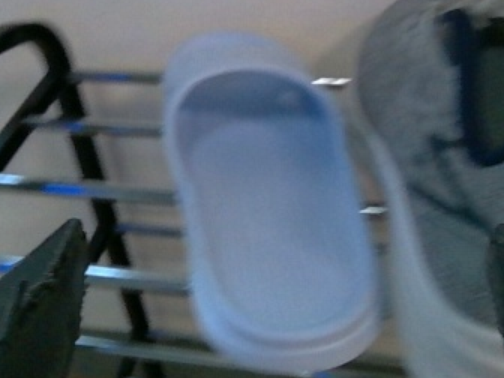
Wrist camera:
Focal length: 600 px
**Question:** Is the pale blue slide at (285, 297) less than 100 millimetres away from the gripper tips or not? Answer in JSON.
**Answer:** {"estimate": false}

